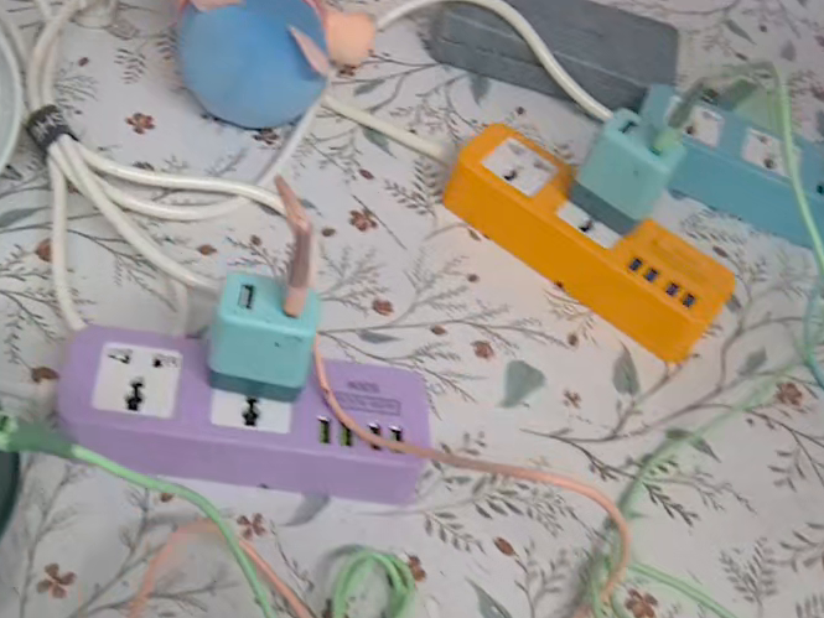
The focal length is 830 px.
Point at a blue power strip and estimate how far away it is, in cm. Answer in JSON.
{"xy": [731, 174], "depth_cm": 49.5}
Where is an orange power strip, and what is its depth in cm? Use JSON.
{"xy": [648, 281], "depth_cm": 43.2}
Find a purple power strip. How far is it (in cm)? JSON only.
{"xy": [145, 410], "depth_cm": 34.1}
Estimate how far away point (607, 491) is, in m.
0.389
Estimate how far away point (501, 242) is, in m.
0.465
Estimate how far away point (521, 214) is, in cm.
45.0
